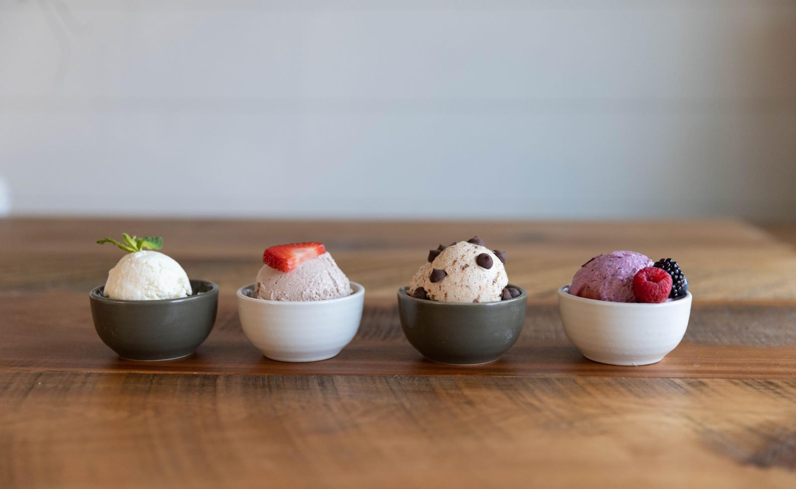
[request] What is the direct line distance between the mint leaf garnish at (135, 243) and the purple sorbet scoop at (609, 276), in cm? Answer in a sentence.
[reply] The vector from the mint leaf garnish at (135, 243) to the purple sorbet scoop at (609, 276) has a length of 30.4 centimeters.
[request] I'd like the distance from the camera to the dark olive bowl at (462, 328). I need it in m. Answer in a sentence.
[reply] In this image, the depth of the dark olive bowl at (462, 328) is roughly 0.633 meters.
